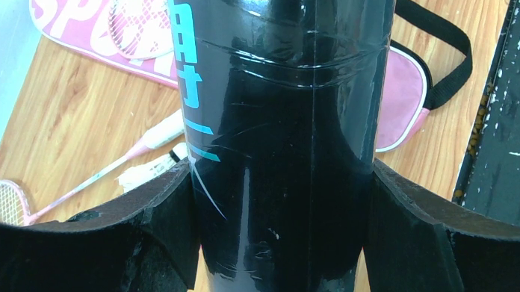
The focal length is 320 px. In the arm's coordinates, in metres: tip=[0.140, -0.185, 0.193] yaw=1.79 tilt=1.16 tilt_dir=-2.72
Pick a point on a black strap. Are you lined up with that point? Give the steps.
Black strap: pixel (412, 12)
Spot straight below the gripper: (284, 153)
Error right in the picture ≈ 0.055 m
Error up in the picture ≈ 0.156 m
Picture right, in the arm's axes = (cos(yaw), sin(yaw)) = (cos(1.79), sin(1.79)) = (-0.217, 0.976)
Picture up, in the arm's axes = (-sin(yaw), cos(yaw)) = (-0.976, -0.217)
Move = error right · picture right + error up · picture up = 0.055 · (-0.217, 0.976) + 0.156 · (-0.976, -0.217) = (-0.164, 0.020) m
New position = tip + move = (0.140, -0.185) + (-0.164, 0.020) = (-0.024, -0.165) m
Distance to move = √((-0.164)² + 0.020²) = 0.165 m
Lined up (within 0.02 m)? 0.165 ≥ 0.02, so no
